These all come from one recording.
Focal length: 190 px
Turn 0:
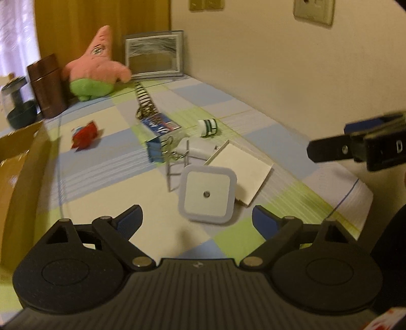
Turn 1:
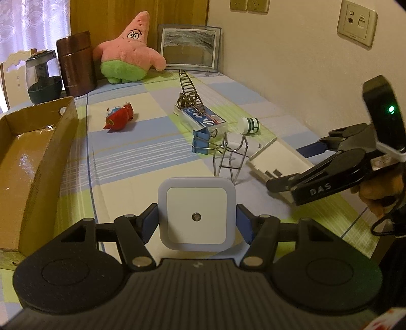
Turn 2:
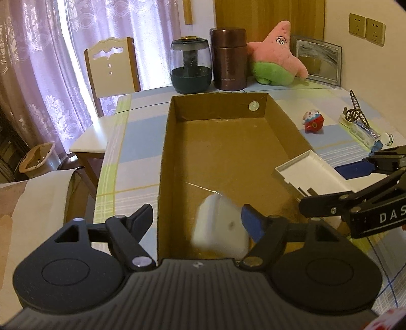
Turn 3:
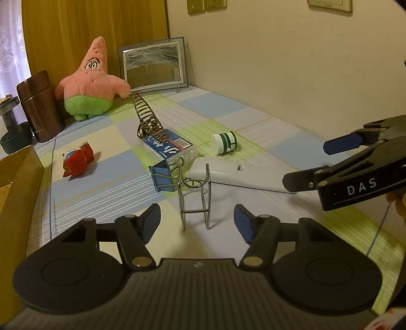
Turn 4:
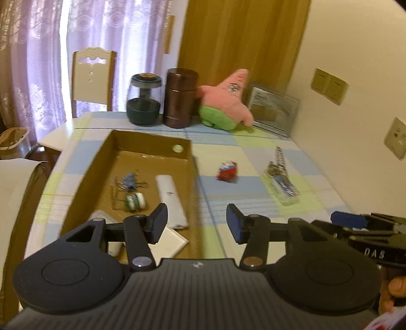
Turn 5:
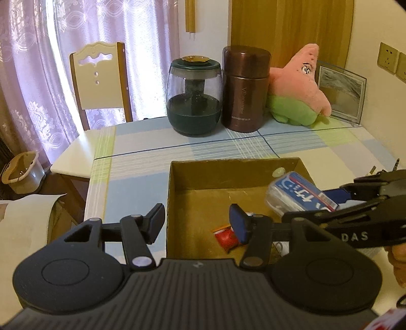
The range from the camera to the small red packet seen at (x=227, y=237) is 22cm.
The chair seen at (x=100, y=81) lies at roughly 87cm from the camera.
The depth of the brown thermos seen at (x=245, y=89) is 38cm.
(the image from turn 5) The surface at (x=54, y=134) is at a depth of 117cm.
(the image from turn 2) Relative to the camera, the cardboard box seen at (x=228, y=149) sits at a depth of 34cm.
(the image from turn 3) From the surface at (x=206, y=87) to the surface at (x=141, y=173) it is 39cm.
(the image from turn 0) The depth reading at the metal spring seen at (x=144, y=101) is 35cm.
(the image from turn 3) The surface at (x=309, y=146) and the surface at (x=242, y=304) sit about 32cm from each other.
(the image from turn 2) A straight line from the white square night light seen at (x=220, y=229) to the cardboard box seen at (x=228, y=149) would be 19cm long.
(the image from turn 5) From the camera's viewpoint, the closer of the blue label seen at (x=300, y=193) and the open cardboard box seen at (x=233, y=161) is the blue label.
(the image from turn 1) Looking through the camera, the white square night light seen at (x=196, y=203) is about 14cm away.
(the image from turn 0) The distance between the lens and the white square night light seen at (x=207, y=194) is 21cm.
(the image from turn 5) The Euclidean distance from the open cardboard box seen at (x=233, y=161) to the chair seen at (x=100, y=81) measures 94cm.
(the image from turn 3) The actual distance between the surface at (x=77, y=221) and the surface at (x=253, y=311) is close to 25cm.
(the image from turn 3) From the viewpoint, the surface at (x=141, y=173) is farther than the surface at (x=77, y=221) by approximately 7cm.
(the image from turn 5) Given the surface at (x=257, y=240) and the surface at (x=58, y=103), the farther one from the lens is the surface at (x=58, y=103).
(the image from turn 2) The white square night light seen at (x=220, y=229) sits 17cm from the camera.
